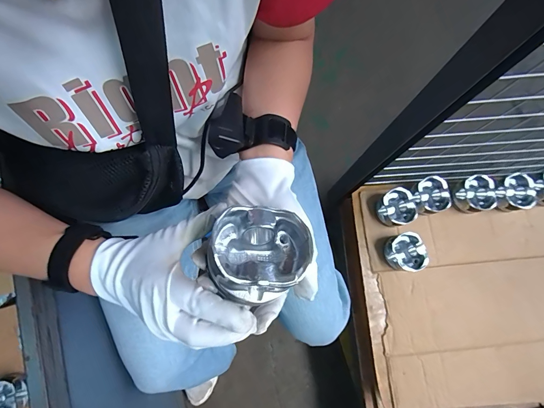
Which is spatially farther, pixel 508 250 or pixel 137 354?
pixel 508 250

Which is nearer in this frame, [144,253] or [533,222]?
[144,253]

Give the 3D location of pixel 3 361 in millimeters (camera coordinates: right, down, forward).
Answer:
(-597, 351, 662)

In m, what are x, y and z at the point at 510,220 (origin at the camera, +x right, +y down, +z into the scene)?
(0.595, 0.041, 0.827)

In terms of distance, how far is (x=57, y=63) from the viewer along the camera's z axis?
0.212m

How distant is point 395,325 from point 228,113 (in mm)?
651

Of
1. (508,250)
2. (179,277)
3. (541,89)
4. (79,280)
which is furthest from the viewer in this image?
(508,250)

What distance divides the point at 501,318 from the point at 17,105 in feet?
3.210

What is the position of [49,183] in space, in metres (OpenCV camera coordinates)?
(-0.230, -0.021, 0.310)

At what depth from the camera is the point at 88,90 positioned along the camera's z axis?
0.236m

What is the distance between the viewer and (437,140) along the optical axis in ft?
1.925

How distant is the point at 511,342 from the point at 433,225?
1.036 feet

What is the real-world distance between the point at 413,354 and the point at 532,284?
0.352 metres

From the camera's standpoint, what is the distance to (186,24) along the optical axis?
22.0 centimetres

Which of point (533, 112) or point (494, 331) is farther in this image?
point (494, 331)

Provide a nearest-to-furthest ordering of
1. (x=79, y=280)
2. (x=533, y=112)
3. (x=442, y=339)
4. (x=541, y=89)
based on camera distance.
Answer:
1. (x=79, y=280)
2. (x=541, y=89)
3. (x=533, y=112)
4. (x=442, y=339)

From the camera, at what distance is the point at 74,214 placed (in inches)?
12.36

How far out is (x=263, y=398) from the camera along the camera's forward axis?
0.939m

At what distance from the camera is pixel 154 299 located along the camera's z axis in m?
0.258

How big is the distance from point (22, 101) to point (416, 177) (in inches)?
32.15

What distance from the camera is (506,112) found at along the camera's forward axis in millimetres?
499

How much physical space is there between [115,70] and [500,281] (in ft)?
3.018

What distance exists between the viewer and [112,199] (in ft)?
1.002
